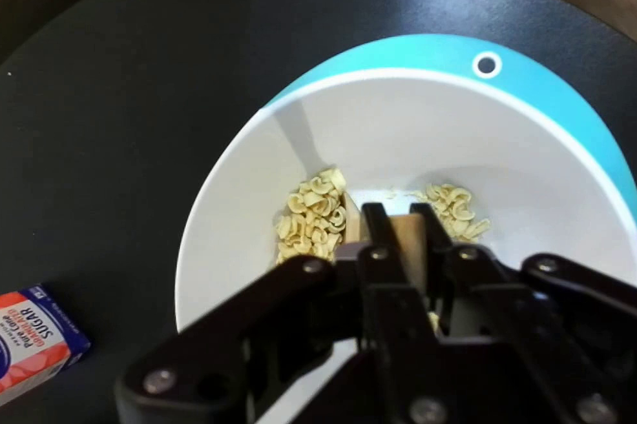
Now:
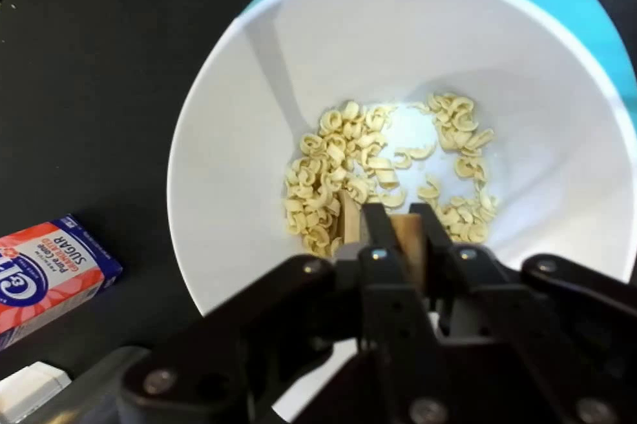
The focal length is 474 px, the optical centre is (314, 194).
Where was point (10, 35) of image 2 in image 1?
[2, 102]
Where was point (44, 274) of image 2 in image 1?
[7, 349]
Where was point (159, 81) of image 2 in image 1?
[151, 155]
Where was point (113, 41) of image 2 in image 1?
[108, 115]
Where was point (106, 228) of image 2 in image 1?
[77, 300]
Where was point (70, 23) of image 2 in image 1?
[66, 95]
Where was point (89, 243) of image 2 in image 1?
[57, 316]
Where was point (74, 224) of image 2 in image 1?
[43, 295]
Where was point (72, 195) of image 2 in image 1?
[45, 264]
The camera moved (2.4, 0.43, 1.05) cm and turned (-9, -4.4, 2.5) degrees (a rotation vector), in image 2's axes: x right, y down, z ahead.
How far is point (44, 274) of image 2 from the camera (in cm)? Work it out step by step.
Match in image 1: (7, 349)
Lens distortion: small
Without the rotation = (7, 349) rotated by (9, 4.4, -2.5) degrees = (72, 276)
Shift in x = 72 - 44 = 28 px
Pixels from centre = 72 - 314 = -242 px
Depth = (focal length * move right - pixels from centre * move ahead) / shift = (474 * 2.4 - (-242) * 1.05) / 28 = (1137.6 - (-254.1)) / 28 = 1391.7 / 28 = 49.7 cm
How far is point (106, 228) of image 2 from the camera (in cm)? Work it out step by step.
Match in image 1: (77, 300)
Lens distortion: small
Without the rotation = (77, 300) rotated by (9, 4.4, -2.5) degrees = (129, 230)
Shift in x = 129 - 106 = 23 px
Pixels from centre = 129 - 314 = -185 px
Depth = (focal length * move right - pixels from centre * move ahead) / shift = (474 * 2.4 - (-185) * 1.05) / 23 = (1137.6 - (-194.25)) / 23 = 1331.85 / 23 = 57.9 cm
